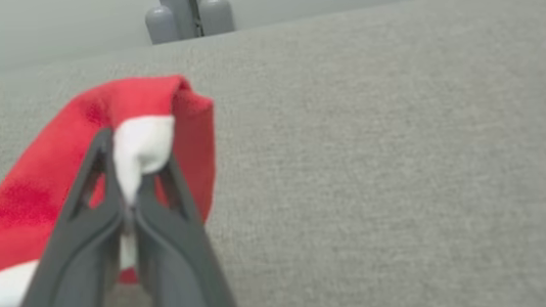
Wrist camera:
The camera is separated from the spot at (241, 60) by 31.9 cm.
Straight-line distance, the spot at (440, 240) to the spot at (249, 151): 8.9 cm.
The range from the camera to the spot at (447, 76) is 28.3 cm.
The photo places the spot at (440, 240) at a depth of 21.1 cm.
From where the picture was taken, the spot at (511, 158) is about 23.8 cm away.
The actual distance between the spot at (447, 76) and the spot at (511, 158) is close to 6.1 cm.
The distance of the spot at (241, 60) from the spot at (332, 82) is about 6.2 cm.
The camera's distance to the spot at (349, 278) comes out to 20.2 cm.
